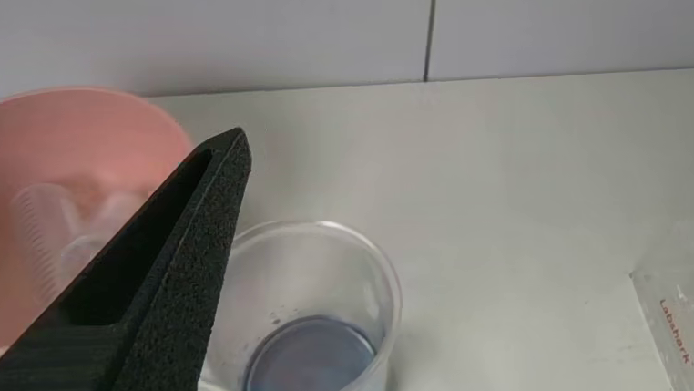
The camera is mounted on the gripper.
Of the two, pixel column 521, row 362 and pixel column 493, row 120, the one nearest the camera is pixel column 521, row 362.
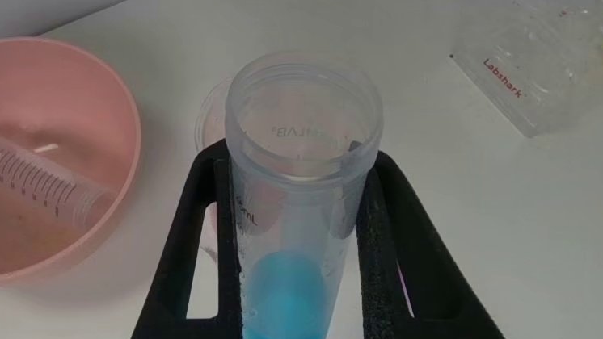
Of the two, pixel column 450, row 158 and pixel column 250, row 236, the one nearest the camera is pixel column 250, row 236.
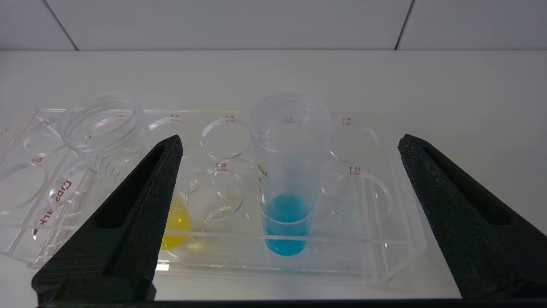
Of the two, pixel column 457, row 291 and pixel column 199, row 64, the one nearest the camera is pixel column 457, row 291.
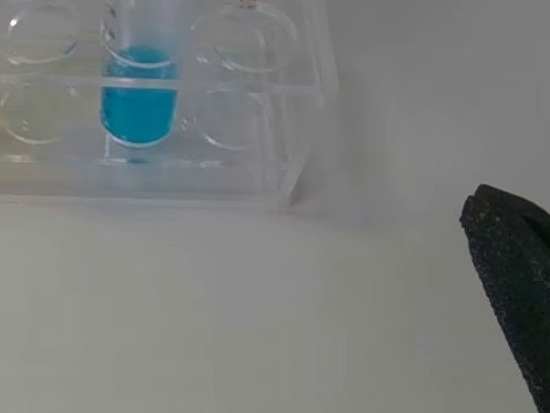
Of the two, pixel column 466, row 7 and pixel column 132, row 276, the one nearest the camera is pixel column 132, row 276.
